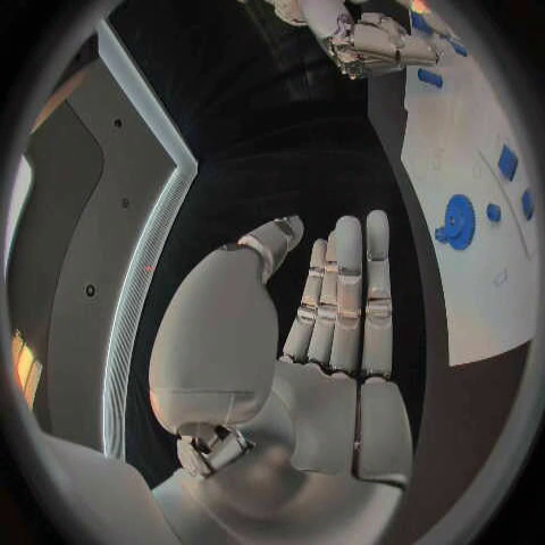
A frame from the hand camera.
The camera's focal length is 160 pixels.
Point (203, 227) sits 112.5 centimeters from the camera.
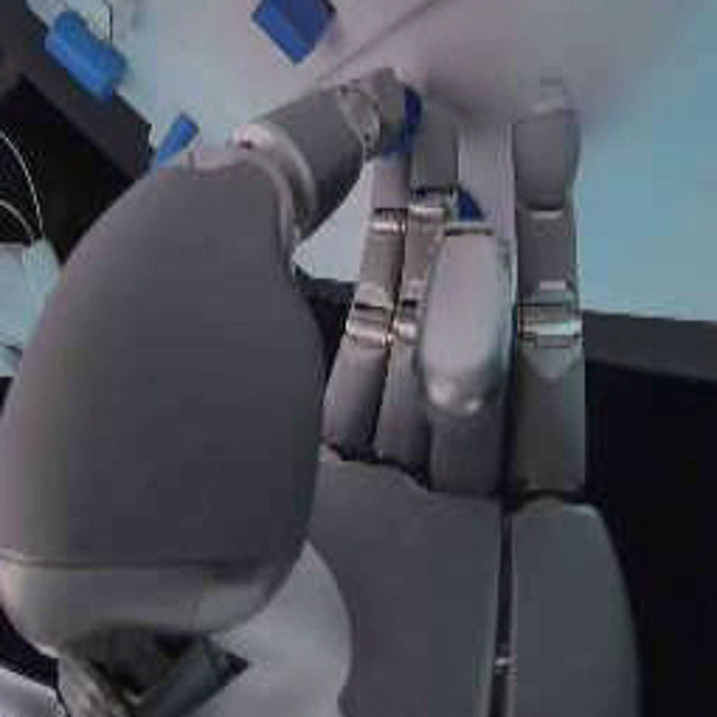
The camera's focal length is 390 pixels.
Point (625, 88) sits 8.5 centimeters from the camera.
